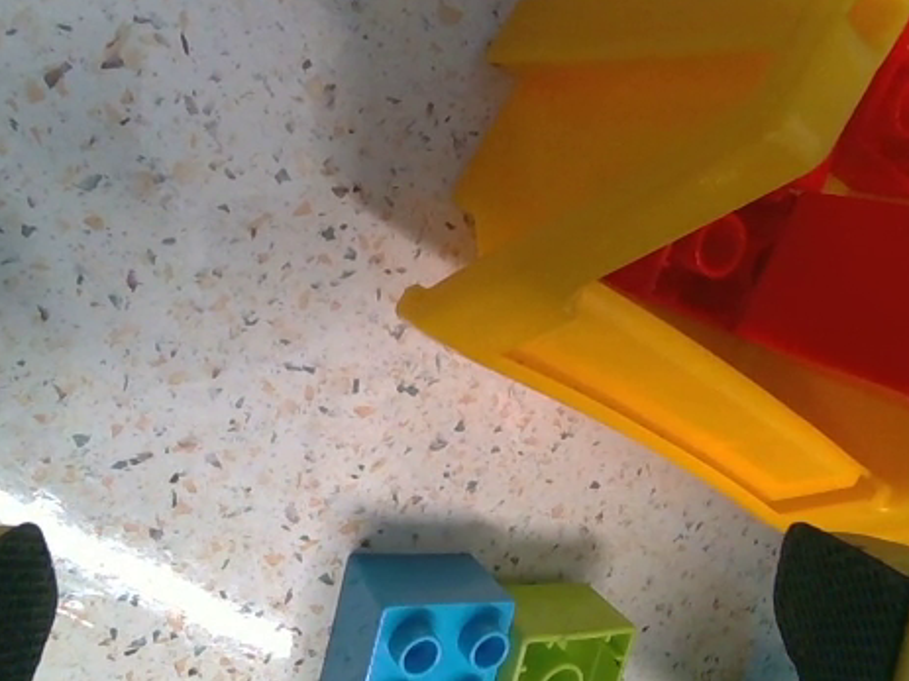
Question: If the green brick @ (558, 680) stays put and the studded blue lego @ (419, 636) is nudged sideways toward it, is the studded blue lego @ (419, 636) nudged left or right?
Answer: right

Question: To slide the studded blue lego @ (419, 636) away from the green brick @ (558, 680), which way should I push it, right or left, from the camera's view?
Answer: left

